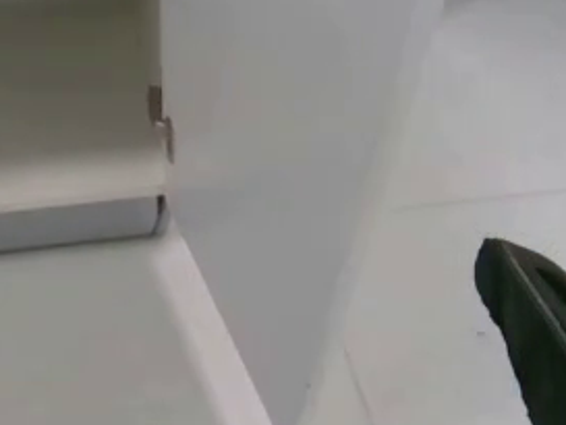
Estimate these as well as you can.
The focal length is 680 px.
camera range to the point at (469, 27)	1444 mm.
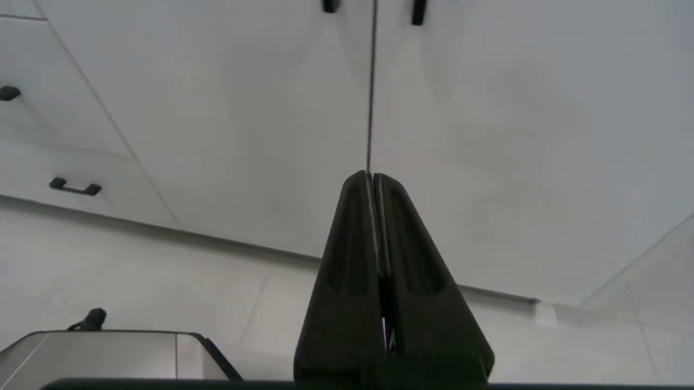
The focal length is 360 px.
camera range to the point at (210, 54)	400 mm.
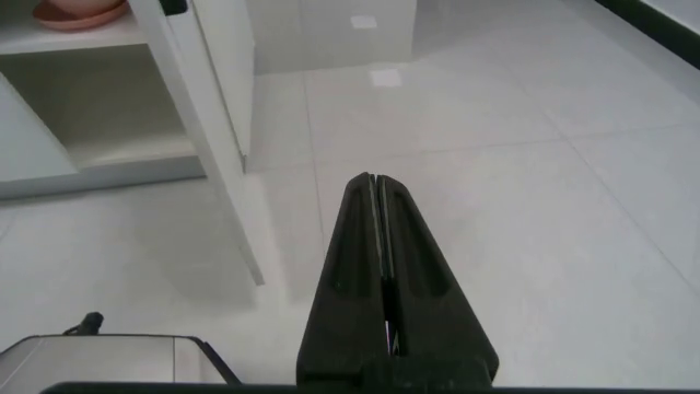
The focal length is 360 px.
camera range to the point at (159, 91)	982 mm.
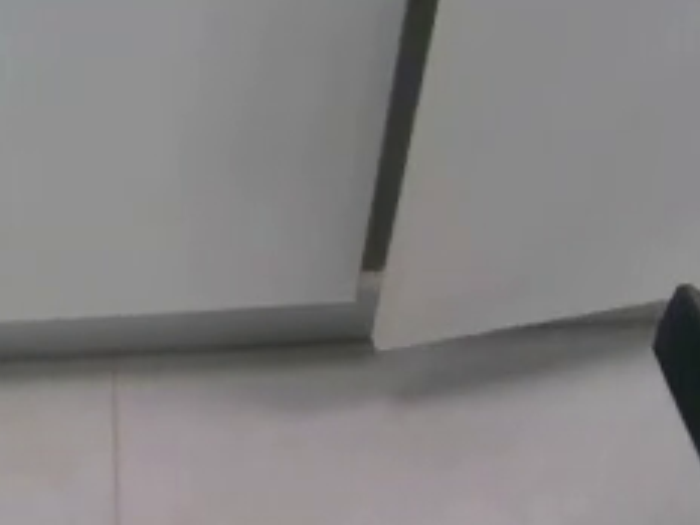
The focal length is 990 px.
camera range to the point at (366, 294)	848 mm.
